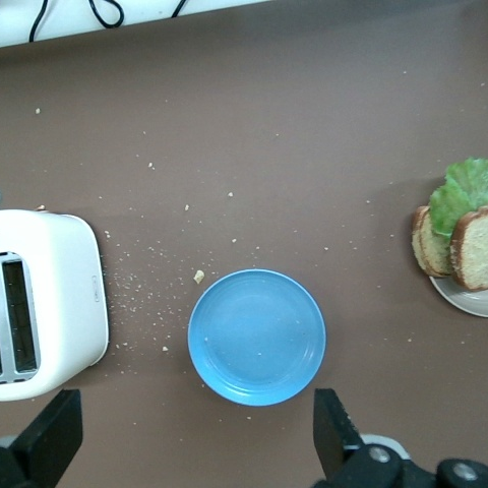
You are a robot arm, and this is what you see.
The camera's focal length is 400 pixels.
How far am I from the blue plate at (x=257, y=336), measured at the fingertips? ~0.429 m
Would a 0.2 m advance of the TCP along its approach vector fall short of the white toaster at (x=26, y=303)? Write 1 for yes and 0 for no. 1
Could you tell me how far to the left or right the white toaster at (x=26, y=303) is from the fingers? Left: 0.224 m
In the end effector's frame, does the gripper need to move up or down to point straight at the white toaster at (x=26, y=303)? Down
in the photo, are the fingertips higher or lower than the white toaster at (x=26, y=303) Lower
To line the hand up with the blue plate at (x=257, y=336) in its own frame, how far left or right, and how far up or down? Right: 0.059 m; down: 0.104 m
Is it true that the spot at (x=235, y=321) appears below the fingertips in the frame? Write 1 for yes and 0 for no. 0
